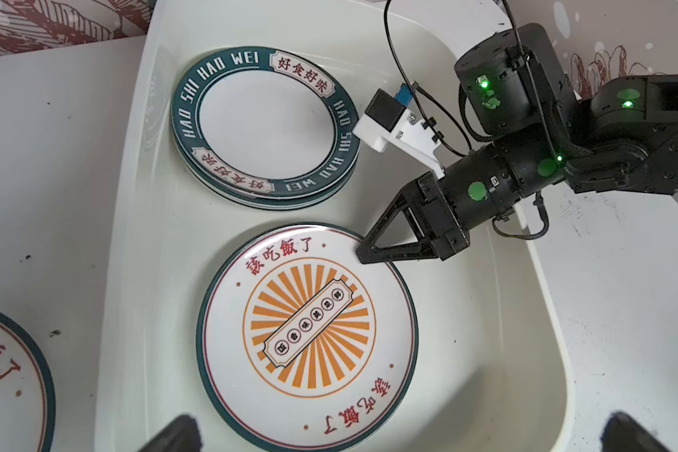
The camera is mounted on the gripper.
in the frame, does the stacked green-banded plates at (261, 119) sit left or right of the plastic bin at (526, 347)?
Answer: Left
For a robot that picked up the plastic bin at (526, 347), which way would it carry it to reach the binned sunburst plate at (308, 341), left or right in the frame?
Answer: Left
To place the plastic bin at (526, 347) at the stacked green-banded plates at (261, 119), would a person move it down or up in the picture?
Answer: Up
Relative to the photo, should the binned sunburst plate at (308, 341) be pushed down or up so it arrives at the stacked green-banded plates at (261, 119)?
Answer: Up
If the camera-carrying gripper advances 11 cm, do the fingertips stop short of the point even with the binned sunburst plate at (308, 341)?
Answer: Yep
